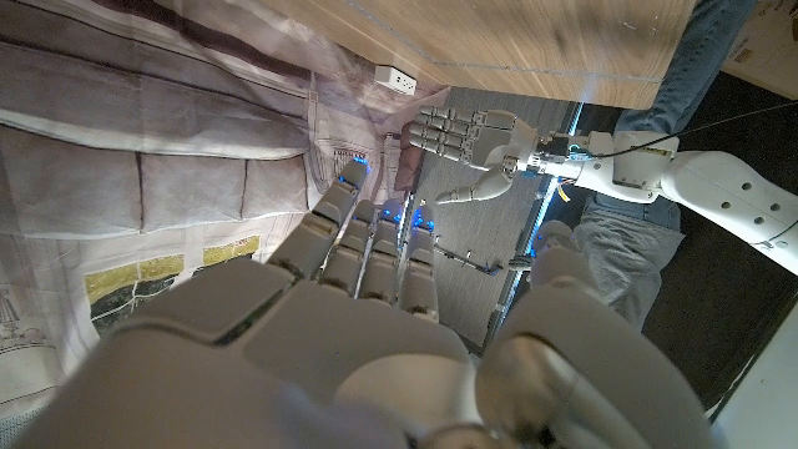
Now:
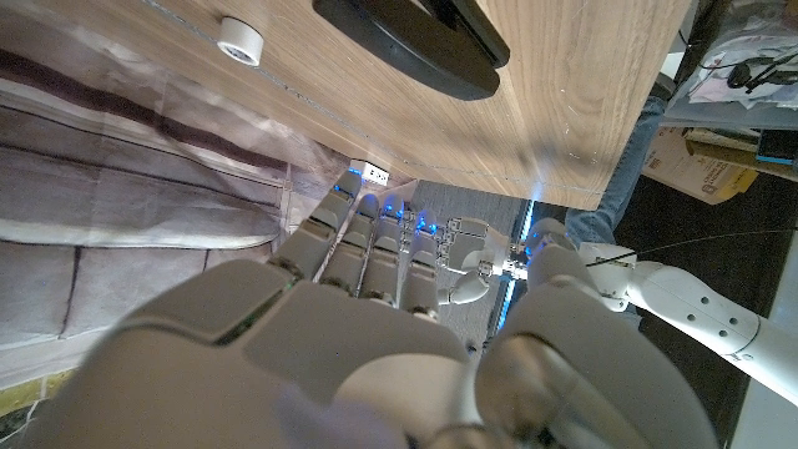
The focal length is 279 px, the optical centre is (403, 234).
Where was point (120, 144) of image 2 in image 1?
[151, 49]
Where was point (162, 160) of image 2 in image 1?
[192, 67]
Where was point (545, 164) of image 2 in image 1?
[594, 44]
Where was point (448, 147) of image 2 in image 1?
[480, 33]
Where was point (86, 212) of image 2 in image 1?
[137, 120]
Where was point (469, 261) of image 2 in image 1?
[493, 157]
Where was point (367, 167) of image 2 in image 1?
[393, 74]
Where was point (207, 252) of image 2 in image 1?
[246, 162]
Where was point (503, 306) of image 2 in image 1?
[534, 227]
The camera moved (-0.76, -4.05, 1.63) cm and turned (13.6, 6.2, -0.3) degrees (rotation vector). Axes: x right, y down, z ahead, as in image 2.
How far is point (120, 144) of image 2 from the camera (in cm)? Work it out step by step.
Same point in image 1: (151, 49)
Lens distortion: small, but non-square pixels can throw off triangulation
Estimated depth ≈ 47.4 cm
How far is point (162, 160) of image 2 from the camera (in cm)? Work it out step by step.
Same point in image 1: (192, 67)
Lens distortion: small, but non-square pixels can throw off triangulation
Estimated depth ≈ 52.8 cm
